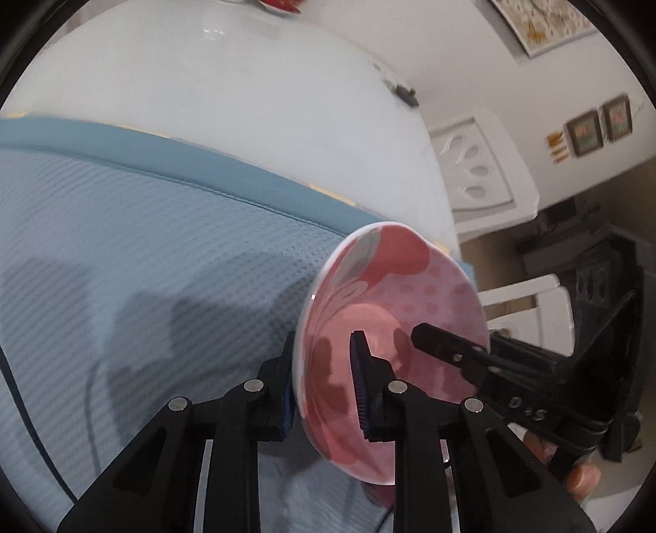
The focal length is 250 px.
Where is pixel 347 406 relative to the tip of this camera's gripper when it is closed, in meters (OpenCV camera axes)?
(0.015, 0.051, 0.017)

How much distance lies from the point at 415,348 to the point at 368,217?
13.1 cm

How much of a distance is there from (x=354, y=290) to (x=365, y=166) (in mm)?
197

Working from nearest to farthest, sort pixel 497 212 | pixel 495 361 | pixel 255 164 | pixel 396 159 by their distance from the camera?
pixel 495 361 < pixel 255 164 < pixel 396 159 < pixel 497 212

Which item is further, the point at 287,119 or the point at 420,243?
the point at 287,119

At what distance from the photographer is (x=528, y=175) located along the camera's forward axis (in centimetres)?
37.5

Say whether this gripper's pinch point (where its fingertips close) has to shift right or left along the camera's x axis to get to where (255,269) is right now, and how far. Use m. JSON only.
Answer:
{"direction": "left", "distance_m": 0.047}

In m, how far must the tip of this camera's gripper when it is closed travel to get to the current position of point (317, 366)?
0.027

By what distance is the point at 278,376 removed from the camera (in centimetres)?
8.2

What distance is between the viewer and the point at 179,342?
4.98 inches

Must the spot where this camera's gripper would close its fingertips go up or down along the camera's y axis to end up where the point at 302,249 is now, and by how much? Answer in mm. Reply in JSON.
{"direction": "up", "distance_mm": 53}

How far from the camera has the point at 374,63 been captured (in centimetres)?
49.3

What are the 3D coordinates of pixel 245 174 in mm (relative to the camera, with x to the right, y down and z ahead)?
(-62, -77, 178)

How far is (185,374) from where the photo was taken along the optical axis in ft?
0.403

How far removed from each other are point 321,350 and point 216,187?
13.4cm

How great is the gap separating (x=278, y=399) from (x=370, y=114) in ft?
1.372

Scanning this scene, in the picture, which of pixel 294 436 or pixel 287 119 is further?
pixel 287 119

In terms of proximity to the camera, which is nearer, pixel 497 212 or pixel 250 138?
pixel 250 138

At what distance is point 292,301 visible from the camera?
6.91 inches

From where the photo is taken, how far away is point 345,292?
148 millimetres

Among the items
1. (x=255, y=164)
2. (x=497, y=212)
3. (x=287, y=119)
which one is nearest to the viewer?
(x=255, y=164)

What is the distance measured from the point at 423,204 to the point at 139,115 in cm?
37.2

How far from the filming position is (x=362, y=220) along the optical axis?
235mm

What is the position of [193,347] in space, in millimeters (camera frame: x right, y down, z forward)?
(-78, 44, 130)

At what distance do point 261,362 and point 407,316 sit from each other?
0.108 metres

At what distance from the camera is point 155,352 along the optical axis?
0.381 ft

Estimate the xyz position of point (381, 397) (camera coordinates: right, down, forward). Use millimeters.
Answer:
(18, 40, 73)
